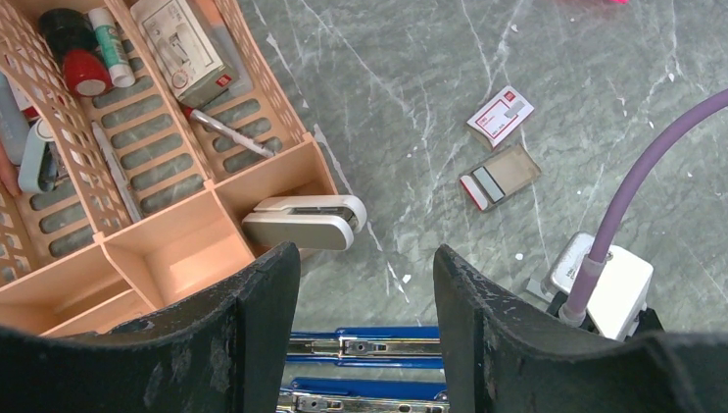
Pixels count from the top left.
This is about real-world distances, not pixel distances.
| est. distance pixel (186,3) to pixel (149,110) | 4 inches |
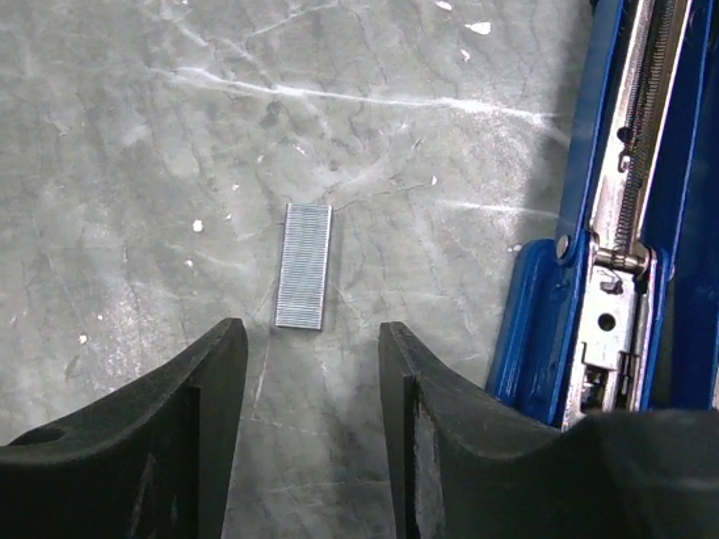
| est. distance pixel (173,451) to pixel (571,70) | 6 inches |
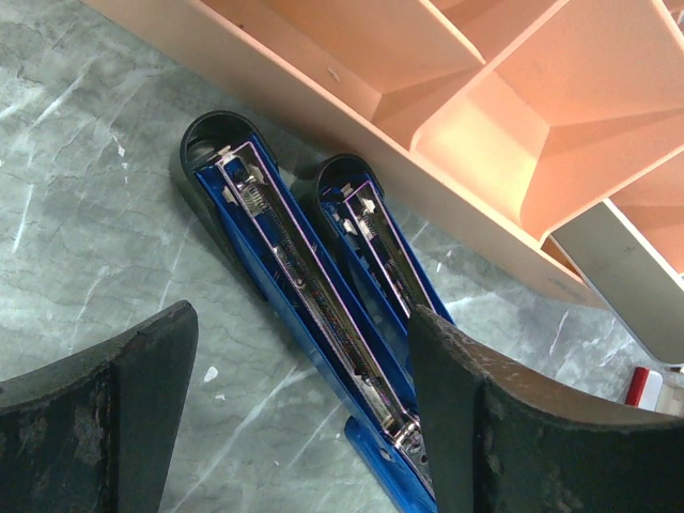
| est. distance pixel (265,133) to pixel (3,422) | 5 inches |
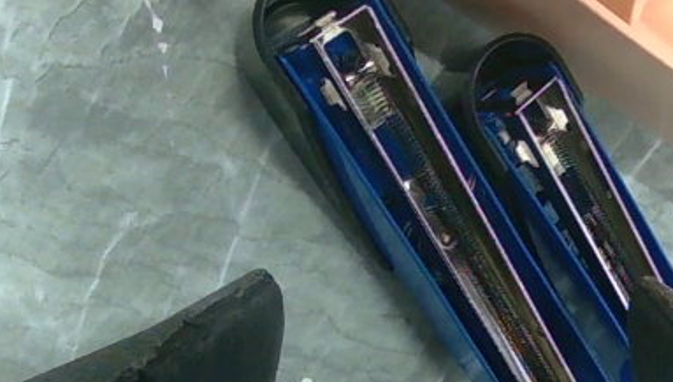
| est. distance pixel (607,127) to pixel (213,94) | 4 inches |
